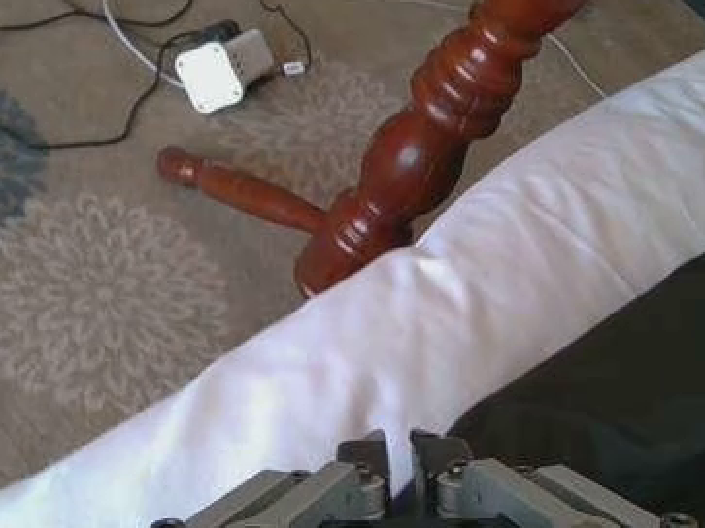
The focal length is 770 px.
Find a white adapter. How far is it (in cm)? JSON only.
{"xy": [218, 72], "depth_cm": 122.9}
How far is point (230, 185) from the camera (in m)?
1.075
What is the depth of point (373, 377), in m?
0.293
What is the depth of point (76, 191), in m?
1.073
